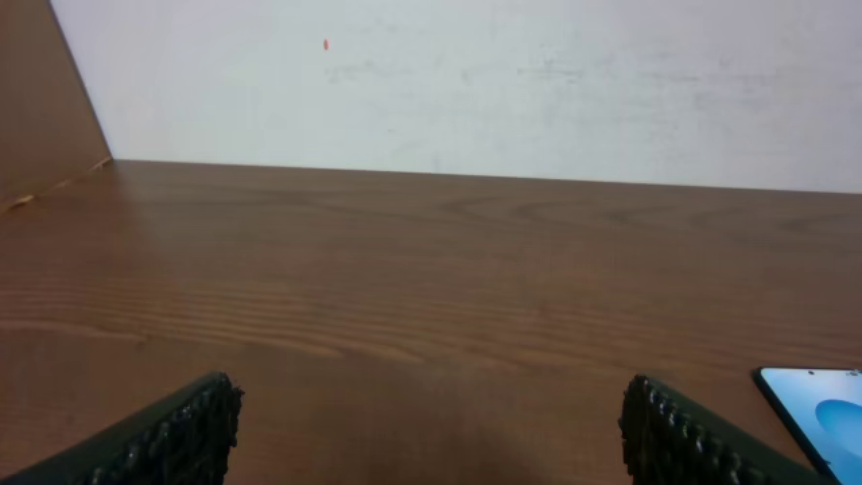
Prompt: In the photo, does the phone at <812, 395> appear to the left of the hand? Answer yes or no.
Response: no

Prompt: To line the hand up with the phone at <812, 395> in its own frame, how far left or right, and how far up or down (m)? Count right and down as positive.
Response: 0.251, 0.145

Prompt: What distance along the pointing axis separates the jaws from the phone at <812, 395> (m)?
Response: 0.143

